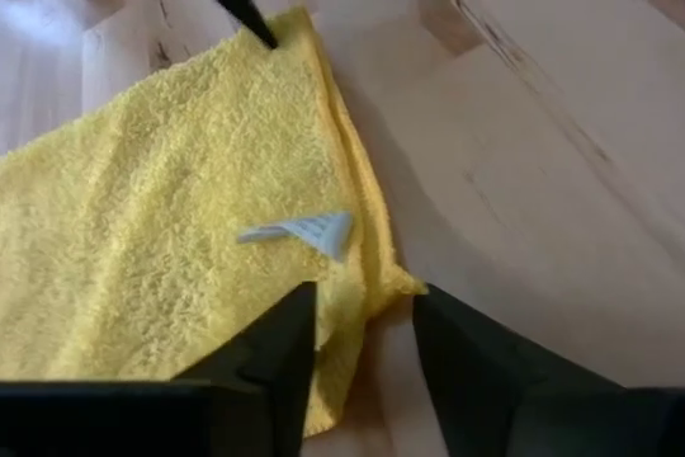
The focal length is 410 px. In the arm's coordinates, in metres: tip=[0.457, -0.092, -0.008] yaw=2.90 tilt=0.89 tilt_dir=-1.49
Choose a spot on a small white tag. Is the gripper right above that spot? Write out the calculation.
Small white tag: pixel (322, 230)
Where the gripper would land: (373, 303)
Error right in the image ≈ -0.013 m
Error up in the image ≈ 0.022 m
Image right, in the arm's axes = (cos(yaw), sin(yaw)) = (cos(2.90), sin(2.90)) = (-0.971, 0.239)
Image up, in the arm's axes = (-sin(yaw), cos(yaw)) = (-0.239, -0.971)
Move = error right × image right + error up × image up = -0.013 × (-0.971, 0.239) + 0.022 × (-0.239, -0.971) = (0.007, -0.024) m
New position = tip + move = (0.457, -0.092) + (0.007, -0.024) = (0.464, -0.116) m
Length of the move = √(0.007² + (-0.024)²) = 0.025 m
Lined up (within 0.02 m)? 0.025 ≥ 0.02, so no
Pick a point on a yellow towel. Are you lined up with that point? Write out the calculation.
Yellow towel: pixel (97, 281)
Where the gripper would land: (373, 303)
Error right in the image ≈ -0.099 m
Error up in the image ≈ 0.018 m
Image right, in the arm's axes = (cos(yaw), sin(yaw)) = (cos(2.90), sin(2.90)) = (-0.971, 0.239)
Image up, in the arm's axes = (-sin(yaw), cos(yaw)) = (-0.239, -0.971)
Move = error right × image right + error up × image up = -0.099 × (-0.971, 0.239) + 0.018 × (-0.239, -0.971) = (0.092, -0.041) m
New position = tip + move = (0.457, -0.092) + (0.092, -0.041) = (0.549, -0.133) m
Length of the move = √(0.092² + (-0.041)²) = 0.101 m
Lined up (within 0.02 m)? 0.101 ≥ 0.02, so no
